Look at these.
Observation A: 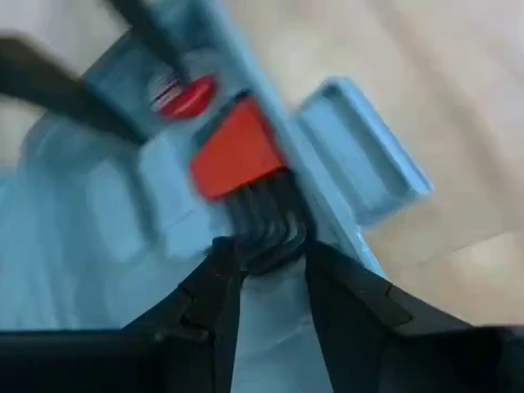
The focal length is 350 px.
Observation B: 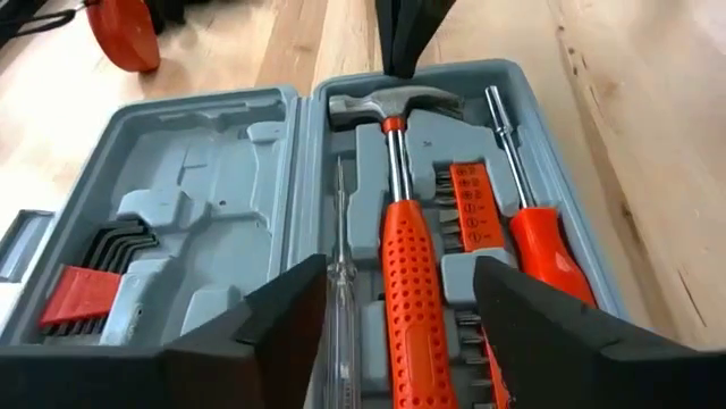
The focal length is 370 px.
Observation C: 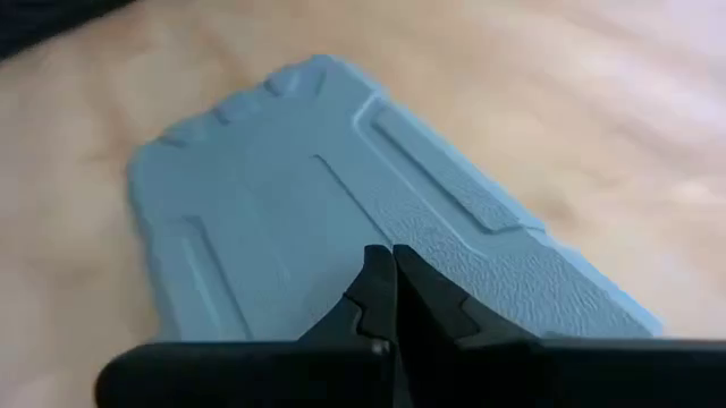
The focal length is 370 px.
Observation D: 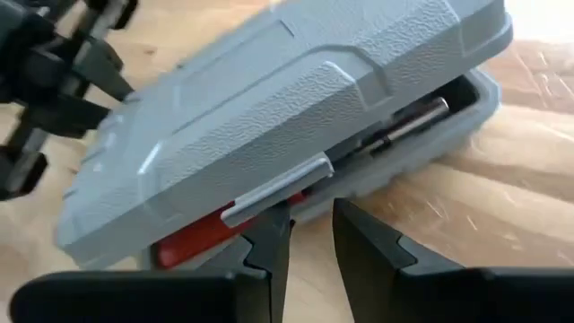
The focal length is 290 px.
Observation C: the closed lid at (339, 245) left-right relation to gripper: left
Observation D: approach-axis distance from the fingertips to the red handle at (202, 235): 1.2 inches
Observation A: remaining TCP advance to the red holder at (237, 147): 1.2 inches
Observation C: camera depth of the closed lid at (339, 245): 4.7 inches
